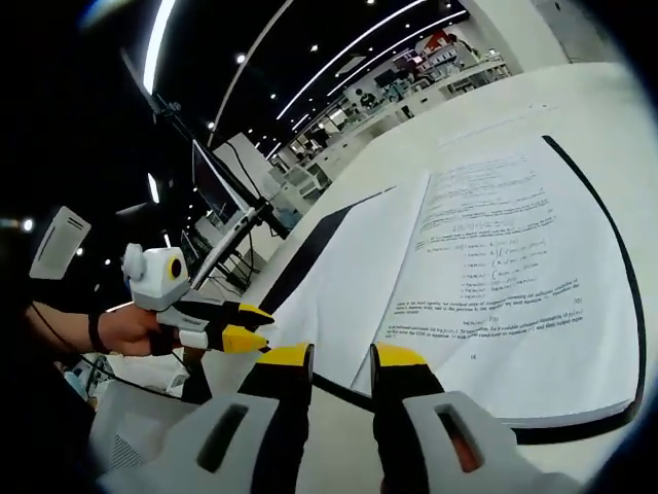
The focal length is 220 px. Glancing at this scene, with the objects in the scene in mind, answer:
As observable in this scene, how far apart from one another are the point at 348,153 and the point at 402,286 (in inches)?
103.63

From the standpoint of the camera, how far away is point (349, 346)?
16.4 cm

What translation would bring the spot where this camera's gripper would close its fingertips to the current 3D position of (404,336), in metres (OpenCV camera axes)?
(0.042, -0.004, 0.011)

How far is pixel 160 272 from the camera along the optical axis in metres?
0.180

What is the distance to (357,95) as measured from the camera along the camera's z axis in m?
4.561

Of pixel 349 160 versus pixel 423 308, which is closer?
pixel 423 308

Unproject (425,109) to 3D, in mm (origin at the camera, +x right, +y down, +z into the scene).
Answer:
(887, -1436, 1724)

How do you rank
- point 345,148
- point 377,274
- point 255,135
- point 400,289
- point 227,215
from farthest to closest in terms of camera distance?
point 255,135 → point 345,148 → point 227,215 → point 377,274 → point 400,289

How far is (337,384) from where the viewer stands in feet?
0.464

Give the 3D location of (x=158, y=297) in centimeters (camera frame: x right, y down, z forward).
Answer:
(-19.3, 5.0, 17.3)

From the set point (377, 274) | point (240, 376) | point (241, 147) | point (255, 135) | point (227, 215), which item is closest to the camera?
point (377, 274)

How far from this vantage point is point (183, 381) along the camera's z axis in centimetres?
70.6

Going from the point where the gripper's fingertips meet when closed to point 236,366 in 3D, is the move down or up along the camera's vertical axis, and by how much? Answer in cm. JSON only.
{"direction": "down", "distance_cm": 11.4}

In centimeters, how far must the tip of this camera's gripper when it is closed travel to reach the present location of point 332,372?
4.4

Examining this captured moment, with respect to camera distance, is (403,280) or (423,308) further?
(403,280)

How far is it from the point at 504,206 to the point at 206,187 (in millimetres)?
713

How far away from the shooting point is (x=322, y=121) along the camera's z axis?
497.4 cm

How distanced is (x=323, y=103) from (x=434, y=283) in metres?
6.158

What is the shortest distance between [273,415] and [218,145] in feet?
17.511

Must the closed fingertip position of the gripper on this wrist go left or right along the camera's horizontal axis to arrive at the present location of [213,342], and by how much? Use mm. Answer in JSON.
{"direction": "left", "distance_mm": 131}

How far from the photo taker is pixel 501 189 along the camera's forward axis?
160 mm

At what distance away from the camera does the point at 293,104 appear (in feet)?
15.277

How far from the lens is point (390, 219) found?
0.276m

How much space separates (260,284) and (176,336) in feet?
0.984

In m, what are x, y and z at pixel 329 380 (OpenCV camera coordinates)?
(-0.006, 0.101, 0.150)

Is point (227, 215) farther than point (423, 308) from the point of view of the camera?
Yes

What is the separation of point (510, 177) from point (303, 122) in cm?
597.6
